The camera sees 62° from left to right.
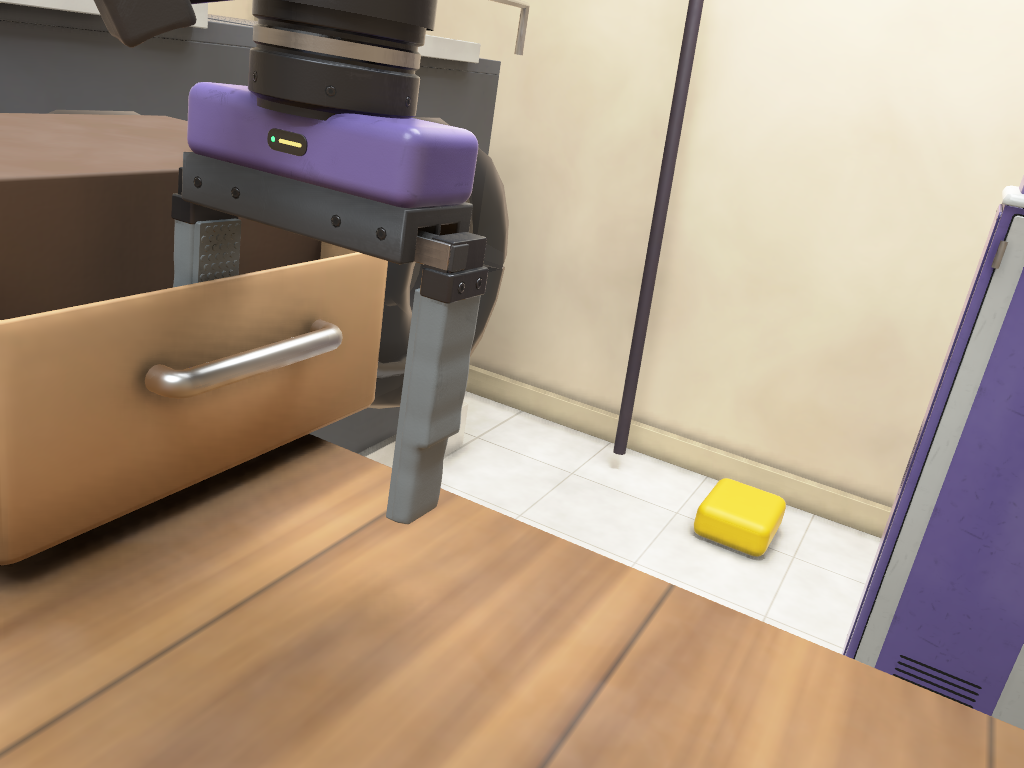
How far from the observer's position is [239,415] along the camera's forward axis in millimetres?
416

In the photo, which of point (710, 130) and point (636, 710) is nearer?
point (636, 710)

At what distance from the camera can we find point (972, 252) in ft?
6.519

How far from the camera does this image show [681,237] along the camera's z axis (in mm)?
2308

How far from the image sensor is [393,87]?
31.2 centimetres

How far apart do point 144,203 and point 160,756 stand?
0.794 ft

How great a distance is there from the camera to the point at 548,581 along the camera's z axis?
39.8 centimetres

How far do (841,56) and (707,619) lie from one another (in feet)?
6.470

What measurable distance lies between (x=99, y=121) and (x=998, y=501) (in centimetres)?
106.9

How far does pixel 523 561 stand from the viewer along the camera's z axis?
1.345 feet

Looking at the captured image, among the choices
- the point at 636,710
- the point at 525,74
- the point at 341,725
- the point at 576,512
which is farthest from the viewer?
the point at 525,74

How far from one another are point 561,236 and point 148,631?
2230mm

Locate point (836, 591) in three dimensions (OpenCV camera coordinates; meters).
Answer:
(0.739, 0.473, 1.950)

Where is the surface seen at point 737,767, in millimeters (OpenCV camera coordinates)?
(81, 137, 307)

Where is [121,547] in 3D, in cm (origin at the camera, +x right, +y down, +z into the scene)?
(-17.0, 7.1, 37.3)

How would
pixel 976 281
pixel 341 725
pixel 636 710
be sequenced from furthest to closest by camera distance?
pixel 976 281, pixel 636 710, pixel 341 725

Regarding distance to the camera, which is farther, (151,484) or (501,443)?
(501,443)

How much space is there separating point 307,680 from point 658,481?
2.087 metres

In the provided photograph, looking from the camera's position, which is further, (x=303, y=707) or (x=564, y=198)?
(x=564, y=198)

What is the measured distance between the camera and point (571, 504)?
214.5 cm

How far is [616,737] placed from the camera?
311mm

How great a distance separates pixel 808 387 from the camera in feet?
7.367

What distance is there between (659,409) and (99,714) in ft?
7.386
